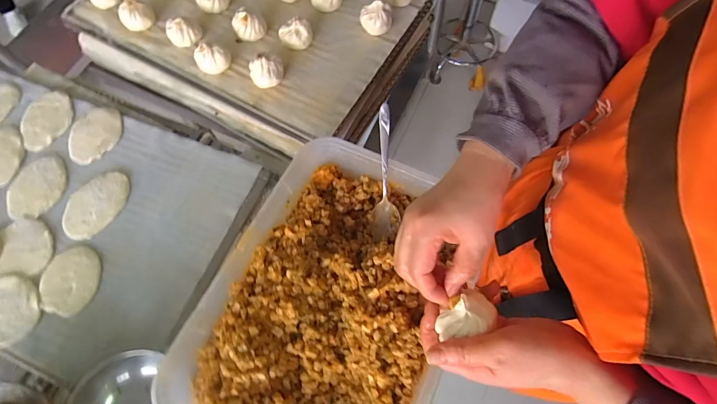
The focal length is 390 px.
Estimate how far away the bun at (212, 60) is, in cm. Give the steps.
Edge pixels: (193, 58), (231, 58)
Physical span across the view ≈ 6.5 cm
Apparent span = 231 - 193 = 38 px
Distance = focal length · physical span / apparent span = 390 · 6.5 / 38 = 66.7 cm
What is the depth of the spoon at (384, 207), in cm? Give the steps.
Edge pixels: (388, 104), (379, 239)
Physical span across the view ≈ 17.9 cm
Apparent span = √((388 - 379)² + (239 - 104)²) = 135 px
Distance = focal length · physical span / apparent span = 390 · 17.9 / 135 = 51.7 cm
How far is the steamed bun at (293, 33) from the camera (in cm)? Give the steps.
Edge pixels: (278, 33), (313, 33)
Physical span across the view ≈ 6.2 cm
Apparent span = 313 - 278 = 35 px
Distance = focal length · physical span / apparent span = 390 · 6.2 / 35 = 69.1 cm
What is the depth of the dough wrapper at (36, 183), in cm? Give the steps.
Edge pixels: (7, 212), (64, 163)
Physical span across the view ≈ 12.7 cm
Apparent span = √((64 - 7)² + (212 - 163)²) = 75 px
Distance = focal length · physical span / apparent span = 390 · 12.7 / 75 = 66.0 cm
